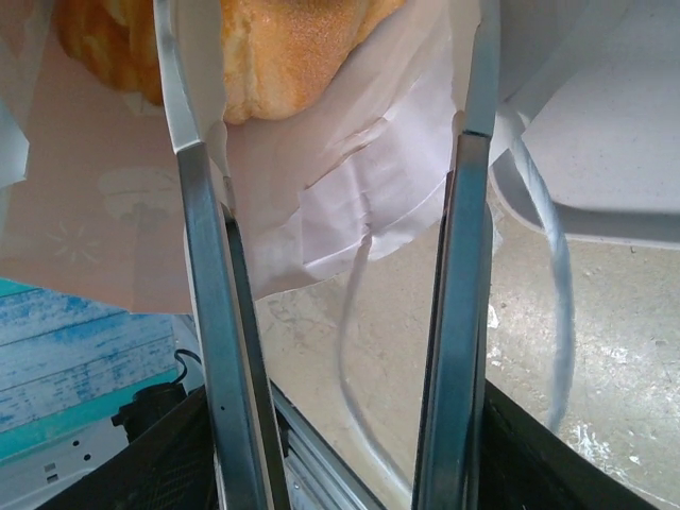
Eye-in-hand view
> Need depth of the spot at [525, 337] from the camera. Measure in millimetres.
roughly 205 mm
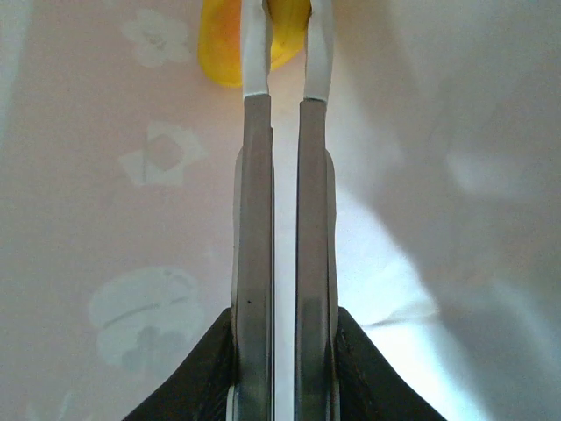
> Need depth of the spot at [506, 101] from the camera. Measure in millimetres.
roughly 131 mm
